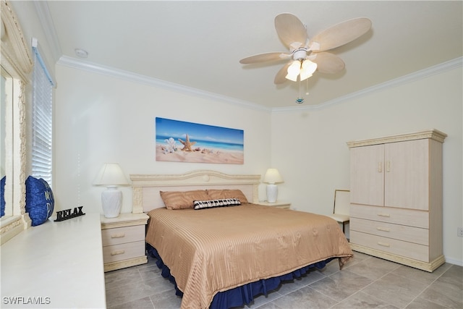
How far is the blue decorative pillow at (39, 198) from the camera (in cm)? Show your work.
Endpoints: (34, 177), (34, 226)
Real size ≈ 35.4 cm
Size in the image = 226 − 177 = 49 px
Focal length ≈ 230 px
Depth = focal length × real size ÷ size in the image = 230 × 35.4 ÷ 49 = 166.2 cm
